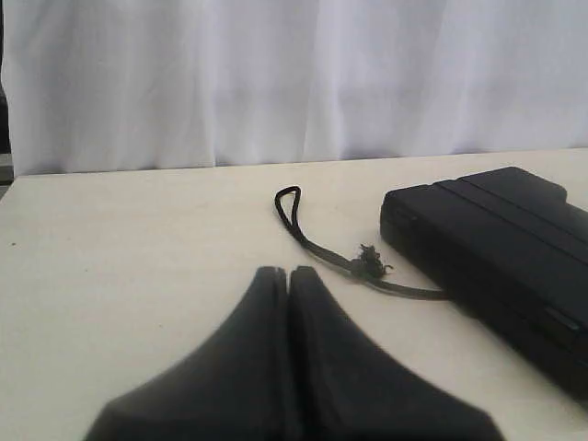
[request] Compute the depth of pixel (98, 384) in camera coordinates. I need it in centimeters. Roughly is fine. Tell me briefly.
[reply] From the lens, pixel (98, 384) is about 35 cm away.
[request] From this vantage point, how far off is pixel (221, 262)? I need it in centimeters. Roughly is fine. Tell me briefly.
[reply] The z-distance from the camera to pixel (221, 262) is 48 cm.
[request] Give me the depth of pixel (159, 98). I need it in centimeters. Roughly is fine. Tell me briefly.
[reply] Looking through the camera, pixel (159, 98) is about 63 cm away.
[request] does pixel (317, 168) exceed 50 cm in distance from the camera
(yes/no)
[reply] Yes.
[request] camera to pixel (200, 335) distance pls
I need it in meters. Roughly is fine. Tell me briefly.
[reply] The depth of pixel (200, 335) is 0.39 m.
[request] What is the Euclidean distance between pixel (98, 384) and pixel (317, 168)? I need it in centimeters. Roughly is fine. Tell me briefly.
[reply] Pixel (98, 384) and pixel (317, 168) are 45 cm apart.
